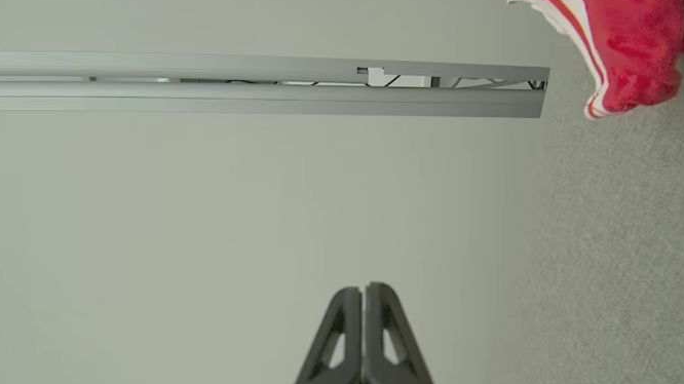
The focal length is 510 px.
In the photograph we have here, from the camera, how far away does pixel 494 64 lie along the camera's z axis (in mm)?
686

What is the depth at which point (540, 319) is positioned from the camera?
348 millimetres

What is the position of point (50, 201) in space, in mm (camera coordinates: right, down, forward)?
(-432, 15, 765)

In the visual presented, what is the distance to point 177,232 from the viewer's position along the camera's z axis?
2.556ft

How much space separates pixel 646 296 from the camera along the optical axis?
0.220 metres

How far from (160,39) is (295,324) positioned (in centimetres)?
46.7

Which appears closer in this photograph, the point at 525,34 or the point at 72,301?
the point at 525,34

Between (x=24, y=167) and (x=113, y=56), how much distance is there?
217 millimetres

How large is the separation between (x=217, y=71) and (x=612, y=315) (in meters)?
0.590

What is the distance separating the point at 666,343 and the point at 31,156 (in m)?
0.802

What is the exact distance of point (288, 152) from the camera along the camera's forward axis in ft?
2.404

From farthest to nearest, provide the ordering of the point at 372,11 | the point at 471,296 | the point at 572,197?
the point at 471,296 > the point at 372,11 > the point at 572,197

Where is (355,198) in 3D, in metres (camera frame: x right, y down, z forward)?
(0.020, 0.010, 0.751)

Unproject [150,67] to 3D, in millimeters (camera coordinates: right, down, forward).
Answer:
(-253, -163, 702)

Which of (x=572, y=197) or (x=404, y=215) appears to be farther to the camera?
(x=404, y=215)

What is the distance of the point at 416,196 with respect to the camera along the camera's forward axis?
2.447 feet

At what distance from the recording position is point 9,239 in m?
0.783

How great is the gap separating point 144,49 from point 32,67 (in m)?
0.154

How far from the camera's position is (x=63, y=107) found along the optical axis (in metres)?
0.720

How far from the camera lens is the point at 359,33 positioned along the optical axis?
68.0 cm

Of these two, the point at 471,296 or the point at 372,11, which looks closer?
the point at 372,11

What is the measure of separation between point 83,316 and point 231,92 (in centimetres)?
45.5

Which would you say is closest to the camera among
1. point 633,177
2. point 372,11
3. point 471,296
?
point 633,177
